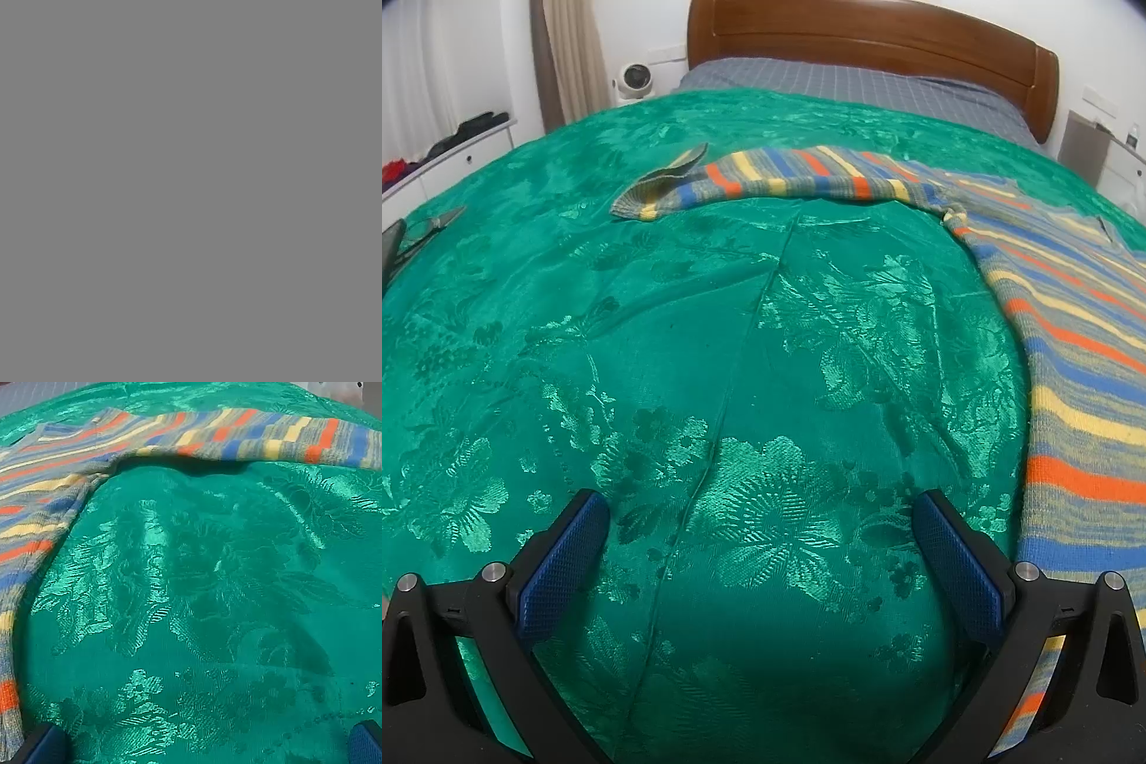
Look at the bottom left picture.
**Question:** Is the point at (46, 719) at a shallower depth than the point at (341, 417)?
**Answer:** yes

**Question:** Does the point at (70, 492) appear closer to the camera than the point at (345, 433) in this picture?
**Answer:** yes

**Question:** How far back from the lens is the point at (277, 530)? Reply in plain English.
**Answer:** About 16.3 centimeters.

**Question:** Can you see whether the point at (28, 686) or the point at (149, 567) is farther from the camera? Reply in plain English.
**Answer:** That would be the point at (149, 567).

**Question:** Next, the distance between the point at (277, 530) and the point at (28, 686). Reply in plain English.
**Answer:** Roughly 13.2 centimeters in a straight line.

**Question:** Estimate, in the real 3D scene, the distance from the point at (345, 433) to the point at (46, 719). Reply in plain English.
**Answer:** approx 28.8 centimeters

